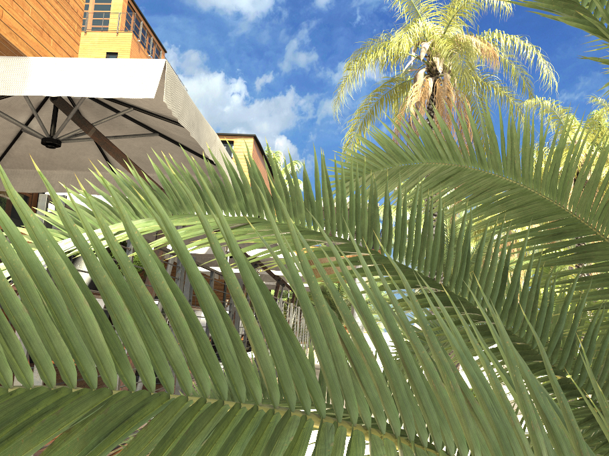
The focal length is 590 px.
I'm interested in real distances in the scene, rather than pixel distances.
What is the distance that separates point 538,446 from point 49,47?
641 centimetres

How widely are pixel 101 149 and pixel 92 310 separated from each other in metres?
4.71

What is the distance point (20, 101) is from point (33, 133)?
0.49 m

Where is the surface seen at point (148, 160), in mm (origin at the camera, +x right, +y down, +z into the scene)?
(-1352, -585, 5129)

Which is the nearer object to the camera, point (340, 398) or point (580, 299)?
point (340, 398)

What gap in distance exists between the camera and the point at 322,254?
1427mm

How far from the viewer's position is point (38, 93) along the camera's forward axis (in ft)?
9.65

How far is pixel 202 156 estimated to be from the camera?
4989 mm

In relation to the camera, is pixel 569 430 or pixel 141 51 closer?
pixel 569 430

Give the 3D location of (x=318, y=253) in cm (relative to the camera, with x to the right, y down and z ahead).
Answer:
(3, 6, 144)

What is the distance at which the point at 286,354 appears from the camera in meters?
0.64

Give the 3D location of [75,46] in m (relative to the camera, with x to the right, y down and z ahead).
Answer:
(-2.86, -2.27, 7.35)

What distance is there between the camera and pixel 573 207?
201cm

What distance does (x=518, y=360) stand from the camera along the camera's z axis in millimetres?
849

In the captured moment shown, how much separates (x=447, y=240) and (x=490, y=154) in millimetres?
16104

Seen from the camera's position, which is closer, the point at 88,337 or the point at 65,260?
the point at 88,337

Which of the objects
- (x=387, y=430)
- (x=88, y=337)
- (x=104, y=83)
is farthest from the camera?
(x=104, y=83)

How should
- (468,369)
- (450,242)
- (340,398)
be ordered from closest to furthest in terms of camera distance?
(340,398)
(468,369)
(450,242)

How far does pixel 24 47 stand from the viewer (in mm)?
5567

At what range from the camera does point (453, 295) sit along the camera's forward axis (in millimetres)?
1395

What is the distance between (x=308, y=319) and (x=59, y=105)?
4.05m

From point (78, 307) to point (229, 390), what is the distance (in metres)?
1.82

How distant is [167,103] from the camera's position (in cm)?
300
